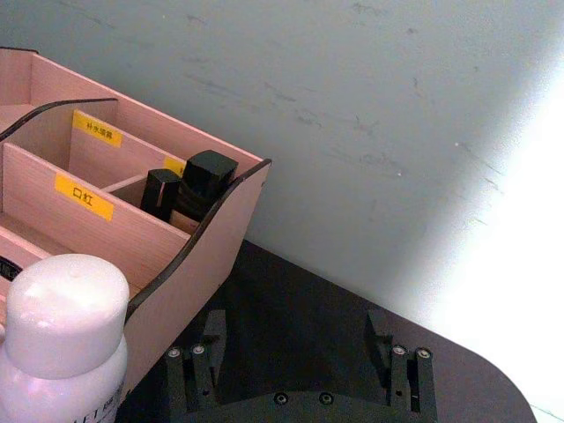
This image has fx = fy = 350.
the spot at column 545, row 352 distance from lens	40.4 cm.
camera-to-spot at column 359, row 48 distance	34.7 cm.
closest between the spot at column 252, row 387 and the spot at column 419, row 16	The spot at column 252, row 387.
